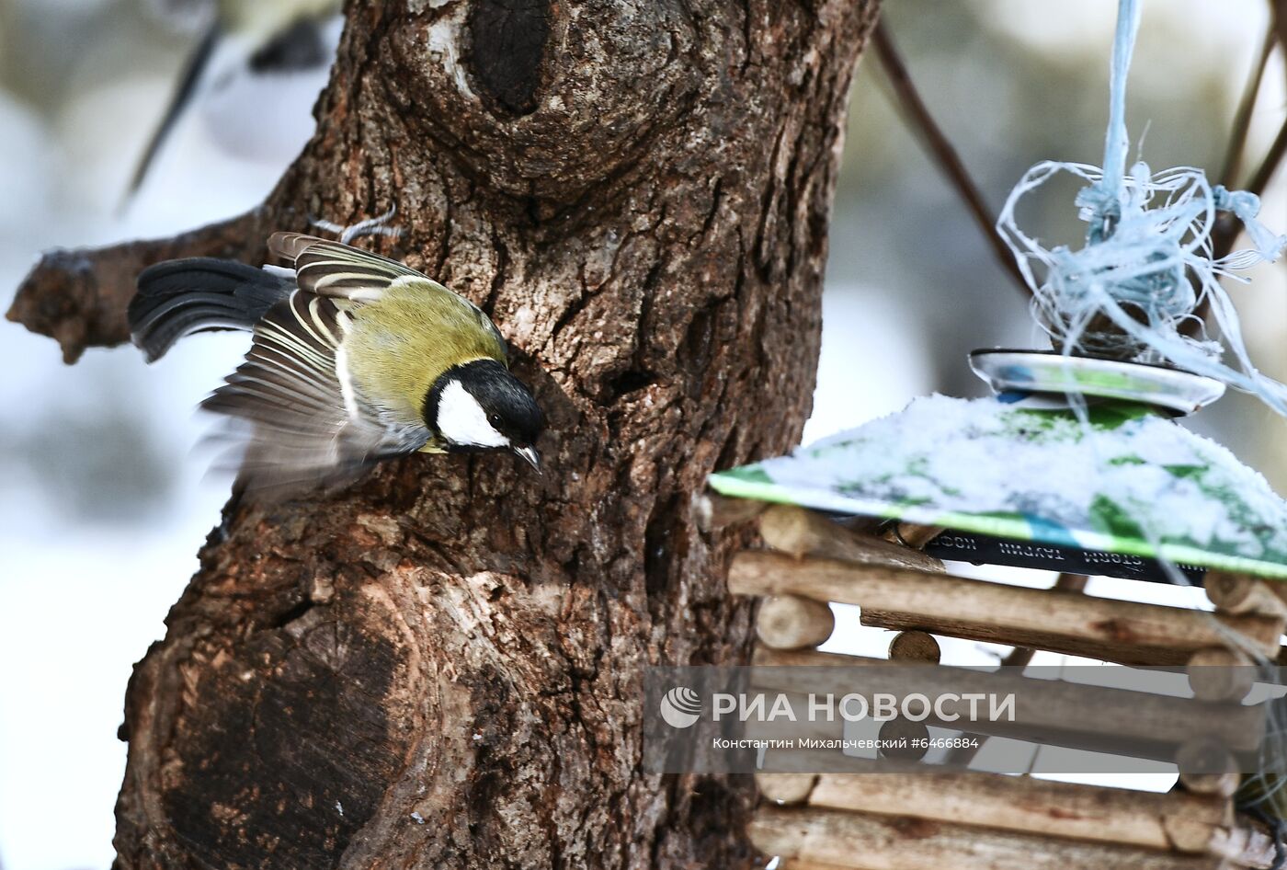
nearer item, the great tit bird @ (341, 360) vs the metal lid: The metal lid.
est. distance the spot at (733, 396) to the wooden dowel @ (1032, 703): 19.1cm.
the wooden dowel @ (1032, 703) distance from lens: 46.5cm.
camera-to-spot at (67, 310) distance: 69.7cm.
